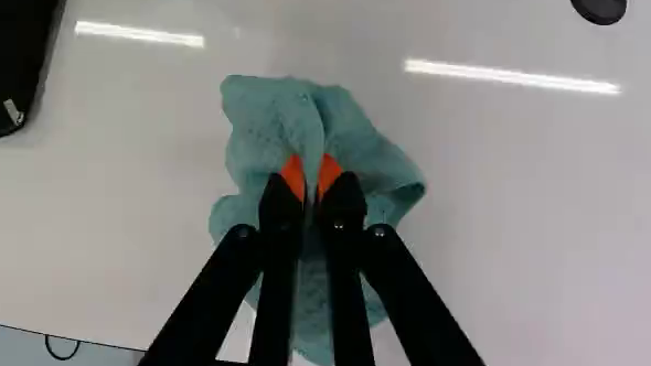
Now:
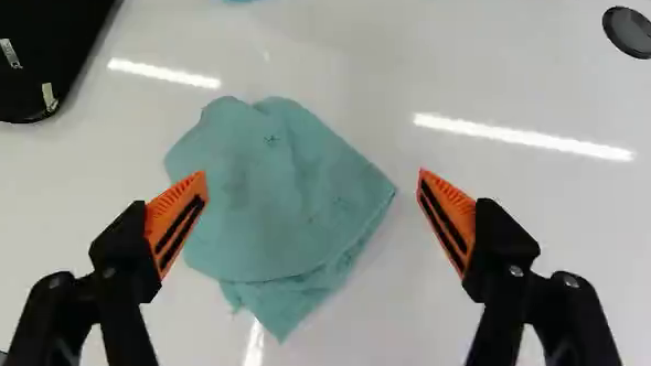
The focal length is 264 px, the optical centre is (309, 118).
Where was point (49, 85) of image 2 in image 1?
[10, 101]
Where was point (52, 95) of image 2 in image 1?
[16, 109]
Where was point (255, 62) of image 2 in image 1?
[211, 56]
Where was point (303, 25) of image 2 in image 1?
[258, 11]
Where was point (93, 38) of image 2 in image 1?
[43, 43]
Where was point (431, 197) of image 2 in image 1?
moved
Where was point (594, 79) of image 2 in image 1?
[549, 51]
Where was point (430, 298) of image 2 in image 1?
hidden
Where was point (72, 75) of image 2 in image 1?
[30, 85]
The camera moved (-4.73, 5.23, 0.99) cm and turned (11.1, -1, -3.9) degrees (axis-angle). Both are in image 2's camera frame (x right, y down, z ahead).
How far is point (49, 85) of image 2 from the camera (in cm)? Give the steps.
Match in image 1: (10, 101)
Lens distortion: too large to triangulate
Estimated depth ≈ 29.6 cm
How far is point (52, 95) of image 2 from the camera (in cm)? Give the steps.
Match in image 1: (16, 109)
Lens distortion: too large to triangulate
Estimated depth ≈ 29.8 cm
